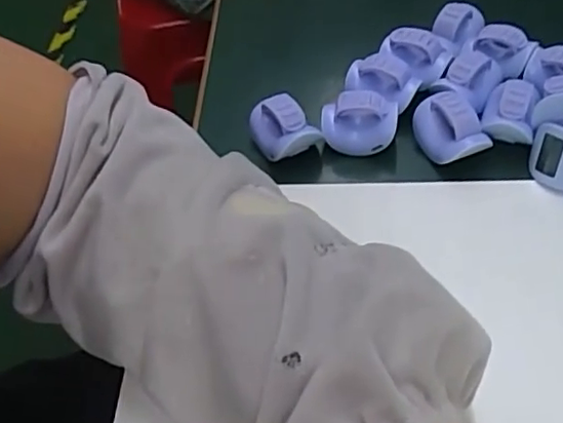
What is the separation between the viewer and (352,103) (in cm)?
33.4

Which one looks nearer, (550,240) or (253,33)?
(550,240)

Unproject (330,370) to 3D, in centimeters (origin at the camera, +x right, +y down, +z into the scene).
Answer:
(1.4, 4.7, 18.3)

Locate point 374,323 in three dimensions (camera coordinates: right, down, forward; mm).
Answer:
(29, 35, 194)

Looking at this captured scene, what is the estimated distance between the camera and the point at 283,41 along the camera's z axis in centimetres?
77.5

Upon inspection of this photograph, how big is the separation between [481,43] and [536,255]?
0.415 feet

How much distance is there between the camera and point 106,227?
0.234 metres

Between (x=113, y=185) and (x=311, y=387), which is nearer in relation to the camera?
(x=311, y=387)

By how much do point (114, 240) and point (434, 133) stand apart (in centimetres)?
18.3

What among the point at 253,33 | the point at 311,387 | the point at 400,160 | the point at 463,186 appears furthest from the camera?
the point at 253,33

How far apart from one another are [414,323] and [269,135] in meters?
0.176

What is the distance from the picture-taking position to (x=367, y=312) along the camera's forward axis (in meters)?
0.198

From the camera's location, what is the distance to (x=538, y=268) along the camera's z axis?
0.334 m

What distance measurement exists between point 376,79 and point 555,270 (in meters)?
0.143

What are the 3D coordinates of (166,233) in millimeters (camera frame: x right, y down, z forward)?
(-42, 8, 229)

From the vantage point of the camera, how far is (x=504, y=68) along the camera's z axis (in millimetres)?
359

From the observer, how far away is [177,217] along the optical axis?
0.758ft

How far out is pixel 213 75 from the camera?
844 mm

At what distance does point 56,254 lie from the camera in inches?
9.38

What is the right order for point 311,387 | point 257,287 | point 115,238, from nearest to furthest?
1. point 311,387
2. point 257,287
3. point 115,238

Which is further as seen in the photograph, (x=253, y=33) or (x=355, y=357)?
(x=253, y=33)

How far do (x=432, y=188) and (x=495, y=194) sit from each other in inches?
1.30
